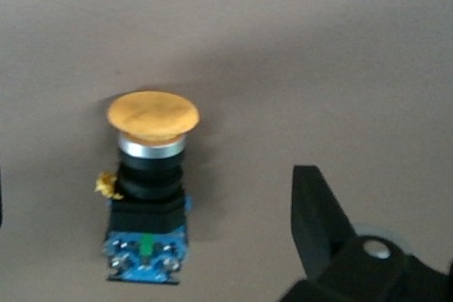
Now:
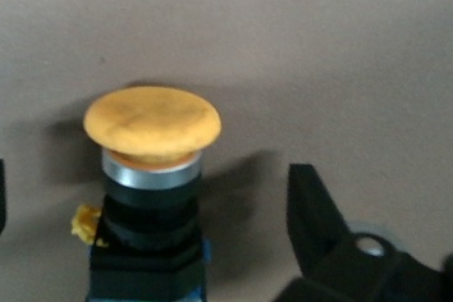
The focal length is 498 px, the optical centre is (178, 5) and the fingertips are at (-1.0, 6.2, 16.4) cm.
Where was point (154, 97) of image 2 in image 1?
[154, 99]
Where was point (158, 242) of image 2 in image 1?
[155, 194]
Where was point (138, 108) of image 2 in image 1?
[144, 105]
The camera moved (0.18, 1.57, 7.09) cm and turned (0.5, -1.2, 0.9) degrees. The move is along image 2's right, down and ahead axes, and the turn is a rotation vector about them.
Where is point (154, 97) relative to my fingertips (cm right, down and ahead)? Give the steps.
Match in image 1: (154, 99)
Lens distortion: small, but the shift is too small to rely on once the turn is undone
Depth by eye ≈ 15.1 cm
Right of the camera = (x − centre x) × depth ÷ focal length = (154 − 178) × 15.1 ÷ 498 = -0.7 cm
Down from the camera = (y − centre y) × depth ÷ focal length = (97 − 5) × 15.1 ÷ 498 = 2.8 cm
From the fingertips = (right, down, depth) − fingertips = (-0.7, 2.8, 15.1) − (-1.0, 6.2, 16.4) = (0.3, -3.4, -1.3) cm
Between the fingers? no
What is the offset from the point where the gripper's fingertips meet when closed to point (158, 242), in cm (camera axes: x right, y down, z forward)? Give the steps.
Match in image 1: (155, 194)
Lens distortion: small
Corrected for the turn = (155, 194) rotated by (-0.5, 1.2, -0.9) degrees = (168, 199)
Parallax in y = 199 − 242 = -43 px
Pixels from centre = 199 − 5 = 194 px
Depth = (focal length × move down − pixels from centre × move ahead) ÷ parallax = (498 × 1.57 − 194 × 7.09) ÷ (-43) = (781.86 − 1375.46) ÷ (-43) = -593.6 ÷ (-43) = 13.8 cm
Right of the camera = (x − centre x) × depth ÷ focal length = (158 − 178) × 13.8 ÷ 498 = -0.6 cm
Down from the camera = (y − centre y) × depth ÷ focal length = (242 − 5) × 13.8 ÷ 498 = 6.6 cm
From the fingertips = (right, down, depth) − fingertips = (-0.6, 6.6, 13.8) − (-1.0, 6.2, 16.4) = (0.4, 0.4, -2.6) cm
Between the fingers? maybe
